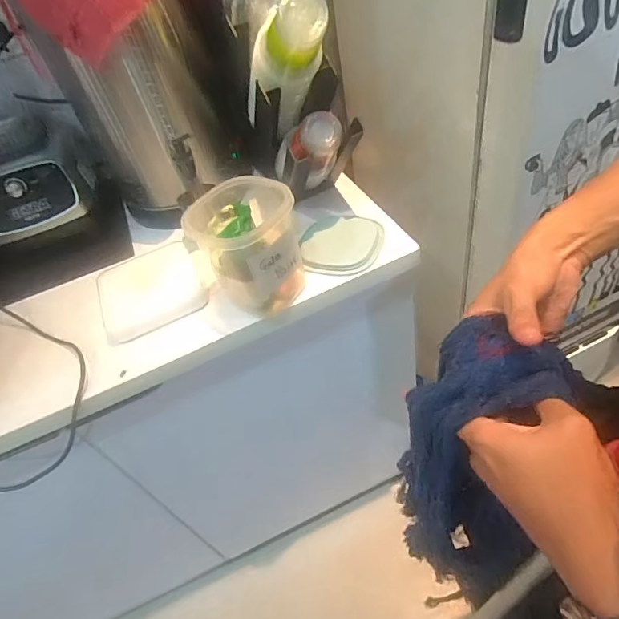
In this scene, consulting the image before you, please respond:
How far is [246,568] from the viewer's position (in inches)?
52.33

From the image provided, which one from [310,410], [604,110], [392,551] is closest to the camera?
[604,110]

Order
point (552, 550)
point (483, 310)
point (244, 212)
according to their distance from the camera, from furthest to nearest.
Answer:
point (244, 212), point (483, 310), point (552, 550)

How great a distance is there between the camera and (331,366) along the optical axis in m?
0.904

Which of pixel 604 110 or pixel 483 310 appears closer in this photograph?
pixel 483 310

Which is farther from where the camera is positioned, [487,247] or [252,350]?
[487,247]

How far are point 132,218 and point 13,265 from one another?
23.2cm

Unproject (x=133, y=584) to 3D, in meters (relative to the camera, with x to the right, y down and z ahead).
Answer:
(-0.452, 0.705, 1.165)

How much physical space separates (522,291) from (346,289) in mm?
372

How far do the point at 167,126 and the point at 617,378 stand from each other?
1586 mm

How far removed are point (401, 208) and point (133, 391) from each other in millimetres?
658

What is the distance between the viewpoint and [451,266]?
103.3 centimetres

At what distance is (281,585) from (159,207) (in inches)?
43.73

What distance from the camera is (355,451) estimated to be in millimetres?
1195

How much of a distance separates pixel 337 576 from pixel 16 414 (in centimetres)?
104.6

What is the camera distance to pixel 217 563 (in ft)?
4.189

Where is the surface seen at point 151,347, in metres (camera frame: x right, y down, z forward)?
(-0.240, 0.058, 0.687)

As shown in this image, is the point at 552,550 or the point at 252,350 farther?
the point at 252,350

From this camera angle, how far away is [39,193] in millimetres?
814

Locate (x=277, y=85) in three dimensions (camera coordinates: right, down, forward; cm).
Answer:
(-4.7, -32.6, 66.0)

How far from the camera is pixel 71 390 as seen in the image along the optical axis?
0.651m

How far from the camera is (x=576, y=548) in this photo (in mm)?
246

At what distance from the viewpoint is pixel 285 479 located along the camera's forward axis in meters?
1.176
